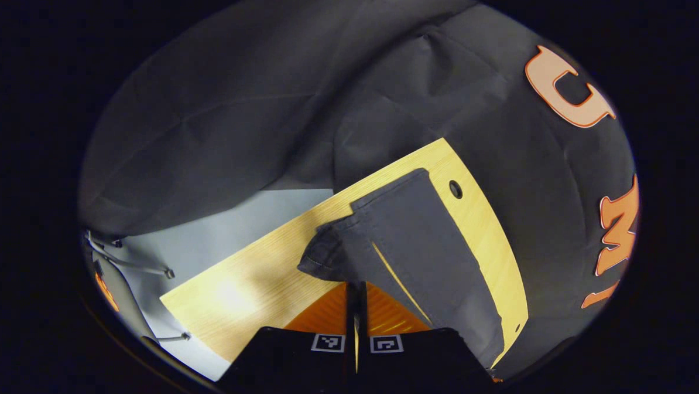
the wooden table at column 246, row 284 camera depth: 192 millimetres
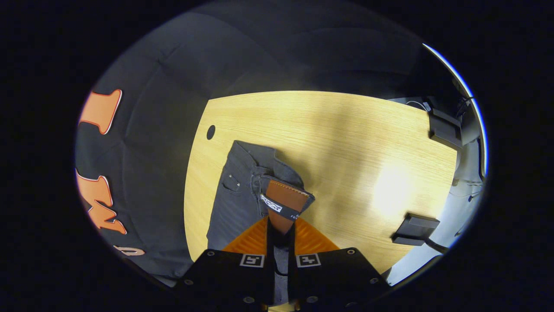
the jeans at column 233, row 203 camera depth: 286 millimetres
